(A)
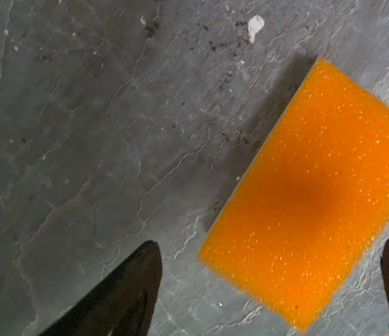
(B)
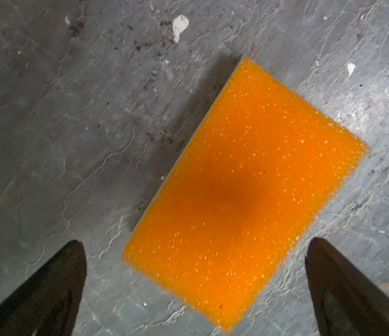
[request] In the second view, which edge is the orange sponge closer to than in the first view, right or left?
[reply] left
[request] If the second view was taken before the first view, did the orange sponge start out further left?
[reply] yes
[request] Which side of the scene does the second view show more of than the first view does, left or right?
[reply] right
